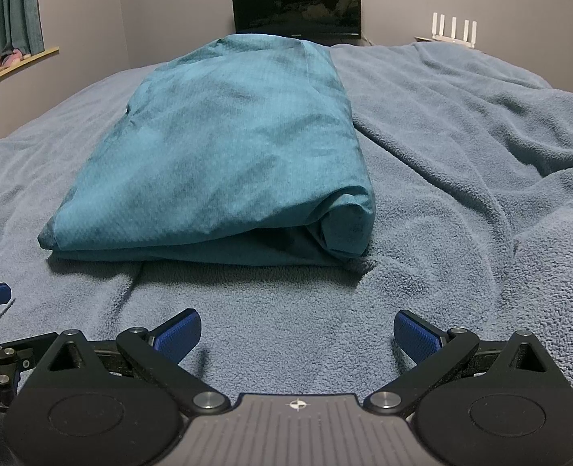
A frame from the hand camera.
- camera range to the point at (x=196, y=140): 22 cm
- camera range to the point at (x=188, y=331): 12 cm
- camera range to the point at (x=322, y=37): 164 cm
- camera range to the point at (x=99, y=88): 88 cm
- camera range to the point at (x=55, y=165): 40 cm
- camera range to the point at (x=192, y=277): 22 cm
